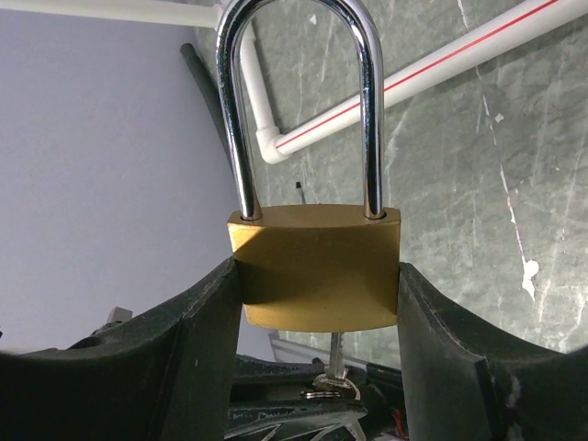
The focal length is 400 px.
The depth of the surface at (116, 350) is 6.9 centimetres.
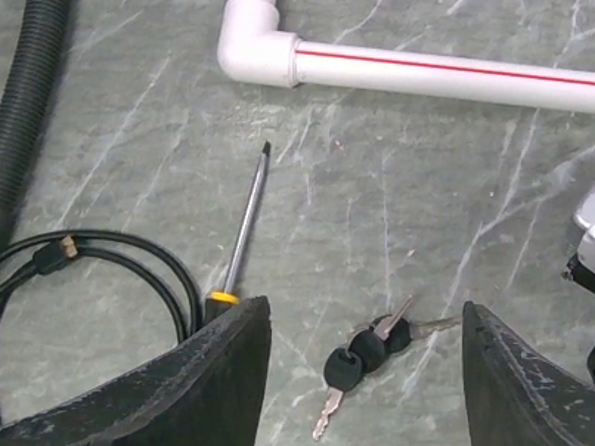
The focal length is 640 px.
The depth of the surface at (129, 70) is 43.5 centimetres.
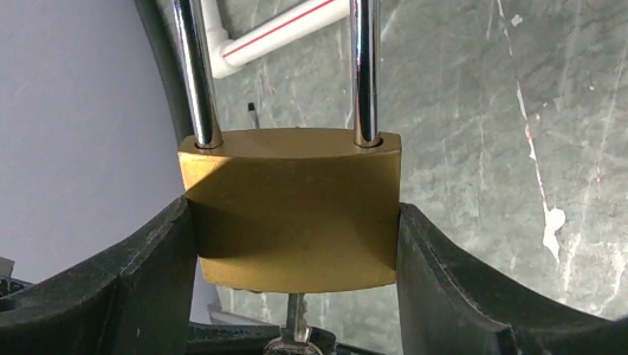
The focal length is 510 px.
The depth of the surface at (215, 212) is 13.8 centimetres.
